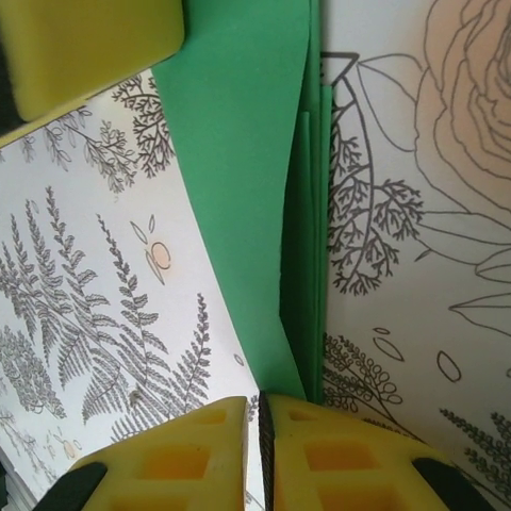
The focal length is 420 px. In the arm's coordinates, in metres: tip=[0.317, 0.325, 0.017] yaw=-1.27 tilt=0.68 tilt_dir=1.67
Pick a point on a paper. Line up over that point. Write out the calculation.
Paper: pixel (459, 329)
Where the gripper would land: (274, 399)
Gap right in the picture ~ 0.037 m
Gap up in the picture ~ 0.031 m
Picture right, in the arm's axes = (cos(yaw), sin(yaw)) = (cos(-1.27), sin(-1.27)) = (0.296, -0.955)
Picture up, in the arm's axes = (-sin(yaw), cos(yaw)) = (0.955, 0.296)
Move = gap right * picture right + gap up * picture up = 0.037 * (0.296, -0.955) + 0.031 * (0.955, 0.296) = (0.041, -0.026) m
New position = tip + move = (0.317, 0.325) + (0.041, -0.026) = (0.358, 0.299) m
Length of the move = sqrt(0.041**2 + (-0.026)**2) = 0.049 m
Lined up before moving (within 0.02 m)? 0.049 >= 0.02, so no
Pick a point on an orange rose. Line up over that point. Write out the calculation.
Orange rose: pixel (504, 111)
Where the gripper would land: (274, 399)
Gap right in the picture ~ 0.039 m
Gap up in the picture ~ 0.063 m
Picture right, in the arm's axes = (cos(yaw), sin(yaw)) = (cos(-1.27), sin(-1.27)) = (0.296, -0.955)
Picture up, in the arm's axes = (-sin(yaw), cos(yaw)) = (0.955, 0.296)
Move = gap right * picture right + gap up * picture up = 0.039 * (0.296, -0.955) + 0.063 * (0.955, 0.296) = (0.072, -0.019) m
New position = tip + move = (0.317, 0.325) + (0.072, -0.019) = (0.389, 0.306) m
Length of the move = sqrt(0.072**2 + (-0.019)**2) = 0.074 m
Lined up before moving (within 0.02 m)? 0.074 >= 0.02, so no
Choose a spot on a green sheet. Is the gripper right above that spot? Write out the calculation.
Green sheet: pixel (230, 87)
Where the gripper would land: (274, 399)
Gap right in the picture ~ -0.007 m
Gap up in the picture ~ 0.069 m
Picture right, in the arm's axes = (cos(yaw), sin(yaw)) = (cos(-1.27), sin(-1.27)) = (0.296, -0.955)
Picture up, in the arm's axes = (-sin(yaw), cos(yaw)) = (0.955, 0.296)
Move = gap right * picture right + gap up * picture up = -0.007 * (0.296, -0.955) + 0.069 * (0.955, 0.296) = (0.064, 0.027) m
New position = tip + move = (0.317, 0.325) + (0.064, 0.027) = (0.381, 0.352) m
Length of the move = sqrt(0.064**2 + 0.027**2) = 0.069 m
Lined up (within 0.02 m)? 0.069 >= 0.02, so no
